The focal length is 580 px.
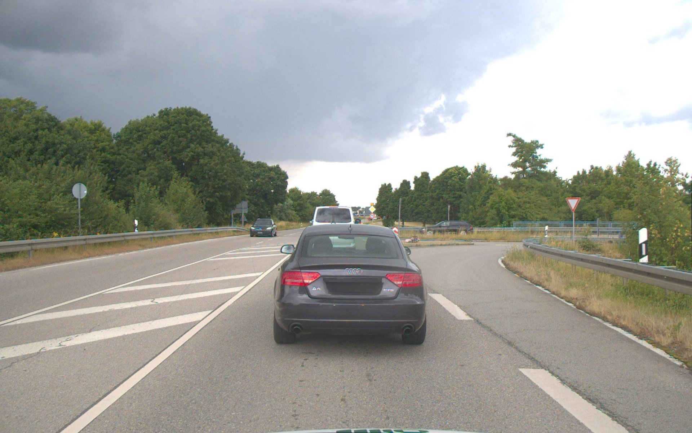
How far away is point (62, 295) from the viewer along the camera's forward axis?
36.7 ft

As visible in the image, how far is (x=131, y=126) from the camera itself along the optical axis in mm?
61793

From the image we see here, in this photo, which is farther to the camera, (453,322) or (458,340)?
(453,322)

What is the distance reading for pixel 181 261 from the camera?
65.9 ft

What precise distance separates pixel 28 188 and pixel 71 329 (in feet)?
57.7

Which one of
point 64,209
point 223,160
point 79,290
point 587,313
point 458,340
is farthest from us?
point 223,160

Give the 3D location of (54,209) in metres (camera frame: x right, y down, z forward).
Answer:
(-11.29, -0.15, 22.13)

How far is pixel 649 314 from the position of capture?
831 cm

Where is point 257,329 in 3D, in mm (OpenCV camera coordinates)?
(-1274, 1504, 7904)

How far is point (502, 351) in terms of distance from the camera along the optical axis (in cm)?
669

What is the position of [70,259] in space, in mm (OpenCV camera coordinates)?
(-9465, 1493, 19552)

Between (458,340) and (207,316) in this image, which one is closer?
(458,340)

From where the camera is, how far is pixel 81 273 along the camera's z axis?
15.4 metres

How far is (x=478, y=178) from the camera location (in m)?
77.1

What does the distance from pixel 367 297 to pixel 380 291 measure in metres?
0.19

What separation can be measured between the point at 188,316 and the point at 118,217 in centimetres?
2289

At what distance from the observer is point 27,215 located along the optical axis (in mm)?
21611

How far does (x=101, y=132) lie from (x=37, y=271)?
160ft

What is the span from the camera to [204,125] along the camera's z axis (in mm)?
58064

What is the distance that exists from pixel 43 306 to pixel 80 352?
156 inches

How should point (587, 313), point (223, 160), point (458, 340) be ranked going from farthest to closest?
point (223, 160)
point (587, 313)
point (458, 340)

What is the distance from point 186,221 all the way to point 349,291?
3958 cm

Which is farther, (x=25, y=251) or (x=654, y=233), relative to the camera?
(x=654, y=233)
